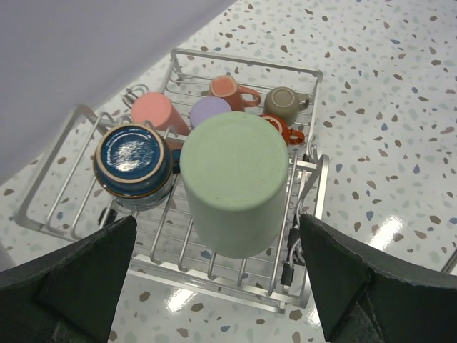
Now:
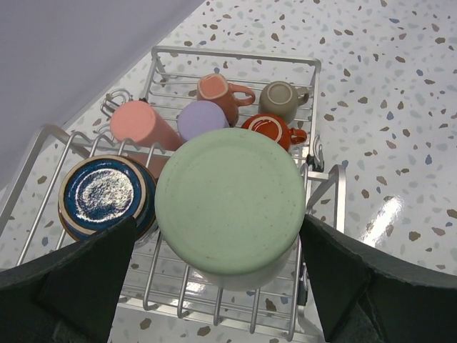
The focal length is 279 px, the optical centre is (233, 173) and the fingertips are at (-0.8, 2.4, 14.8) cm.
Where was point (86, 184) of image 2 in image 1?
[118, 143]
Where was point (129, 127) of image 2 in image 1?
[147, 114]
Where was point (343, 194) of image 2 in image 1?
[324, 179]
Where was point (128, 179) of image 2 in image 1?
[151, 143]
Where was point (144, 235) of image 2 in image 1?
[157, 194]
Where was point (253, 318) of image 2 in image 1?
[239, 276]
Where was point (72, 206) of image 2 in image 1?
[106, 159]
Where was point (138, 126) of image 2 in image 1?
[155, 114]
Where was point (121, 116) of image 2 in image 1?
[141, 105]
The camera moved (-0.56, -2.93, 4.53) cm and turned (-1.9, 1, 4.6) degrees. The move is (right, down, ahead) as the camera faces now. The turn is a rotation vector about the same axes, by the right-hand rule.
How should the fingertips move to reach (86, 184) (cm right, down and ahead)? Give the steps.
Match in image 1: (118, 143)
Lens distortion: small
Corrected for the turn = (118, 143) rotated by (1.9, -1, -4.6) degrees = (109, 143)
Shift in y = 143 - 184 = -41 px
Pixels from centre = 143 - 173 = -30 px
Depth = (focal length * move down - pixels from centre * move ahead) / shift = (279 * (-2.93) - (-30) * 4.53) / (-41) = (-817.47 - (-135.9)) / (-41) = -681.57 / (-41) = 16.6 cm
Right of the camera = (x - centre x) * depth / focal length = (86 - 233) * 16.6 / 279 = -8.7 cm
Down from the camera = (y - centre y) * depth / focal length = (184 - 173) * 16.6 / 279 = 0.7 cm
From the fingertips = (right, down, depth) - fingertips = (-8.7, 0.7, 16.6) - (-0.8, 2.4, 14.8) = (-7.9, -1.7, 1.8) cm
Between the fingers? no
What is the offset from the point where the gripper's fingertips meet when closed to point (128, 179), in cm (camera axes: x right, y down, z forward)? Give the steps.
Match in image 1: (151, 143)
Lens distortion: small
Corrected for the turn = (151, 143) rotated by (1.9, -1, -4.6) degrees = (143, 140)
Shift in y = 140 - 179 = -39 px
Pixels from centre = 140 - 173 = -33 px
Depth = (focal length * move down - pixels from centre * move ahead) / shift = (279 * (-2.93) - (-33) * 4.53) / (-39) = (-817.47 - (-149.49)) / (-39) = -667.98 / (-39) = 17.1 cm
Right of the camera = (x - centre x) * depth / focal length = (128 - 233) * 17.1 / 279 = -6.4 cm
Down from the camera = (y - centre y) * depth / focal length = (179 - 173) * 17.1 / 279 = 0.4 cm
From the fingertips = (right, down, depth) - fingertips = (-6.4, 0.4, 17.1) - (-0.8, 2.4, 14.8) = (-5.6, -2.0, 2.3) cm
Between the fingers? no
